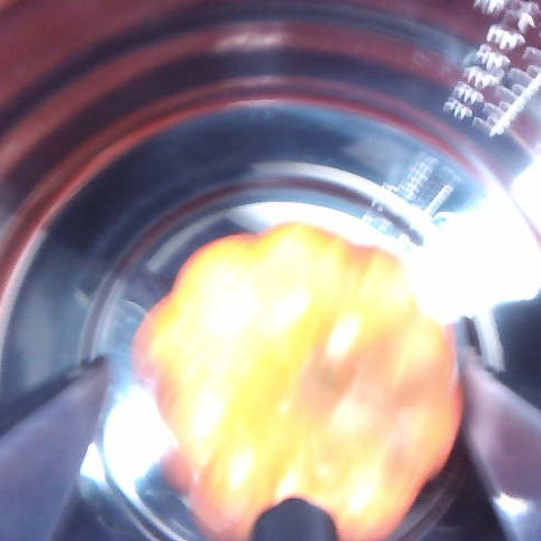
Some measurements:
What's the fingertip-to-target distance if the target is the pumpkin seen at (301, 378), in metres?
0.030 m
